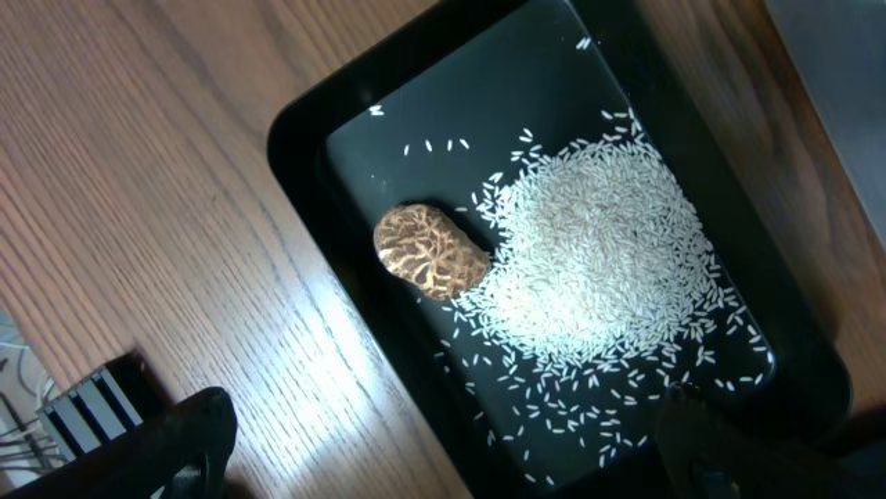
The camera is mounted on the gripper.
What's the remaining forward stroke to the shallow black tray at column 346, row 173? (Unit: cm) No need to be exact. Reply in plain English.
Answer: To be level with the shallow black tray at column 346, row 173, the gripper must still advance 18 cm.
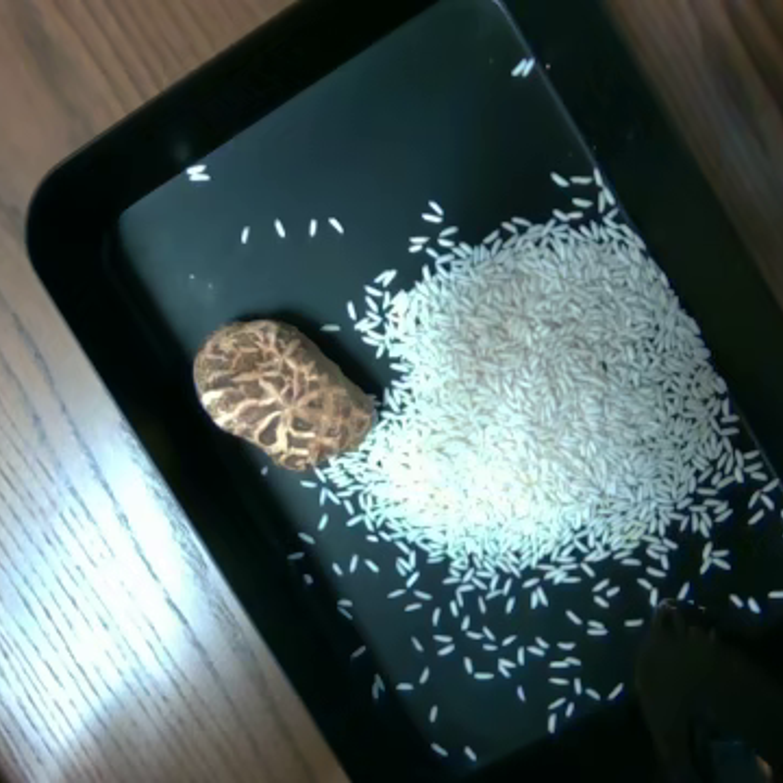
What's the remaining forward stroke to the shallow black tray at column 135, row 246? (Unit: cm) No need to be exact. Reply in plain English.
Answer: To be level with the shallow black tray at column 135, row 246, the gripper must still advance 19 cm.
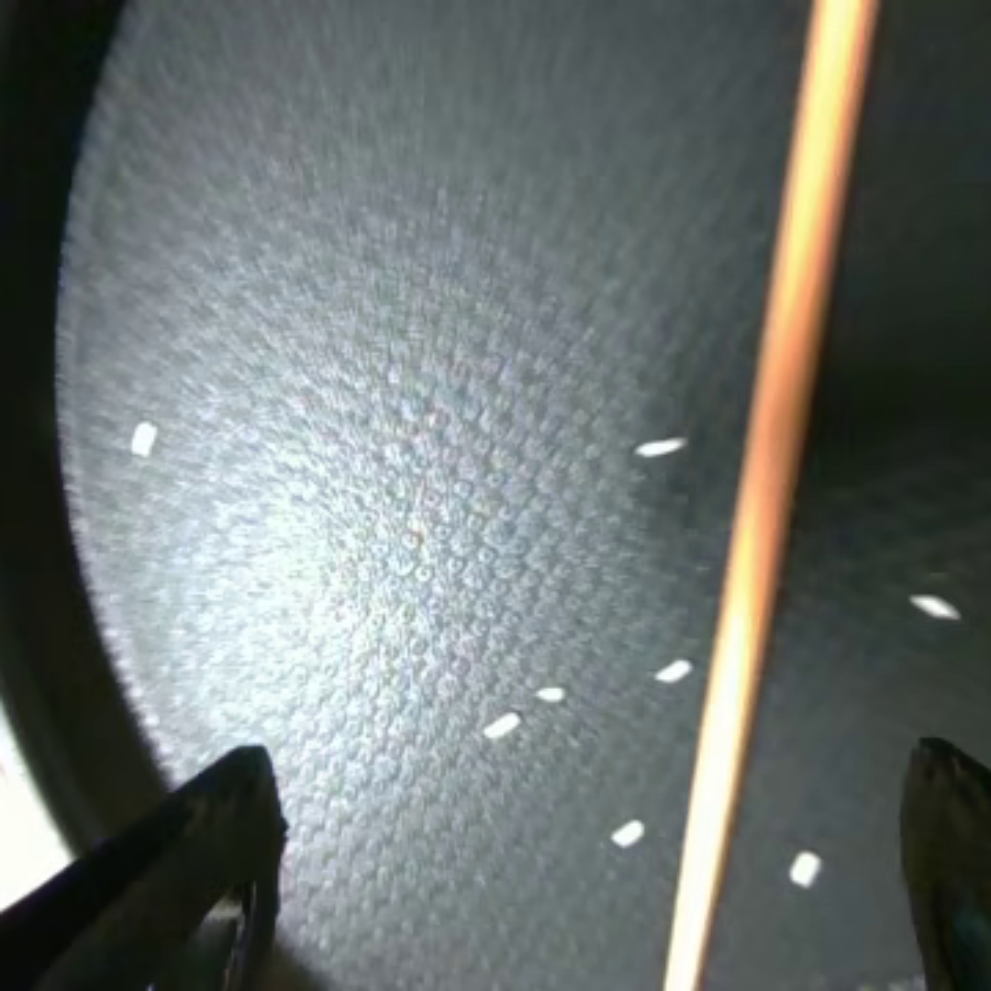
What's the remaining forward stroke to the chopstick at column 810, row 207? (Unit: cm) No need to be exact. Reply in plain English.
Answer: To be level with the chopstick at column 810, row 207, the gripper must still advance 8 cm.
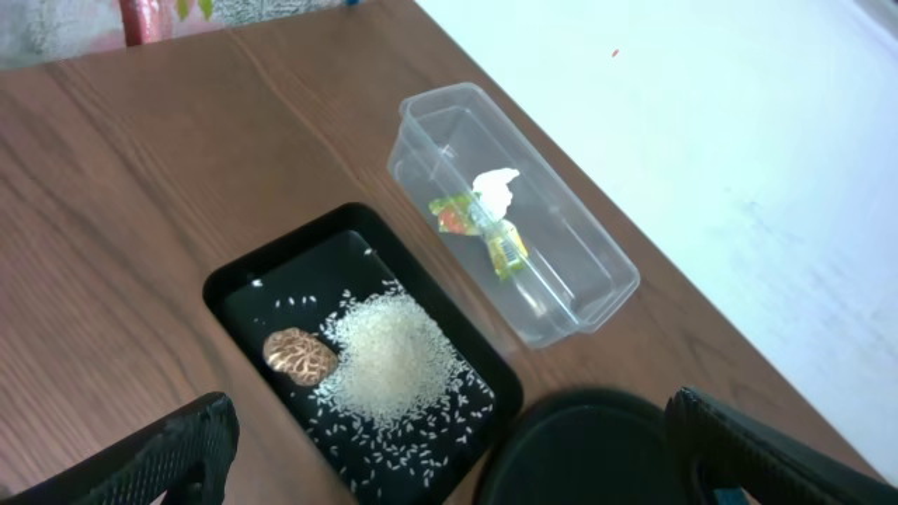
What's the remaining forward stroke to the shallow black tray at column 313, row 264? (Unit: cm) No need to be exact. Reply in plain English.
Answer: To be level with the shallow black tray at column 313, row 264, the gripper must still advance 34 cm.
